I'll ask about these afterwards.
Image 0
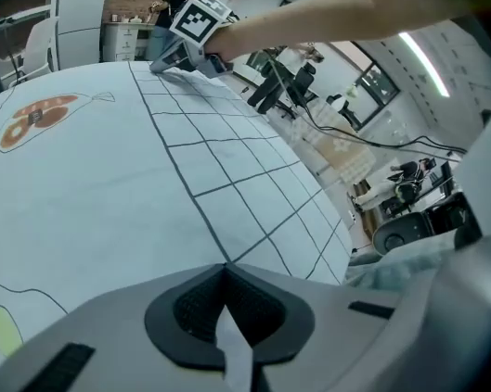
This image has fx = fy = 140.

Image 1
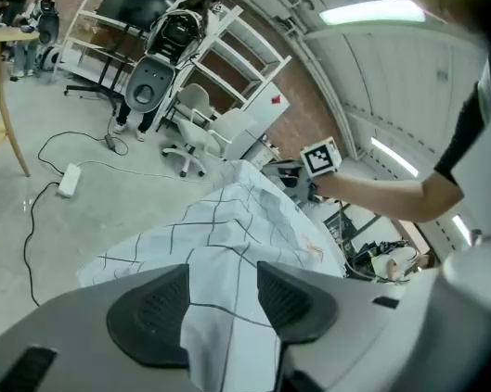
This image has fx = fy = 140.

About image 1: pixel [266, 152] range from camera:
268.9 cm.
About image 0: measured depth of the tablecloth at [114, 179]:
9.0 cm.
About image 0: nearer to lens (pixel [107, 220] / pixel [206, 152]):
Pixel [107, 220].
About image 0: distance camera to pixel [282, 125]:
239.3 cm.
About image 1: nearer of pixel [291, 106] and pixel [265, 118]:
Pixel [265, 118].
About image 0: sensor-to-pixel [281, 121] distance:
248.5 cm.
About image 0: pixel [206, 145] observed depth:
17.2 cm.
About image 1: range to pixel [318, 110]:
286.0 cm.
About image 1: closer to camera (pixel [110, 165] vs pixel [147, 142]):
Pixel [110, 165].
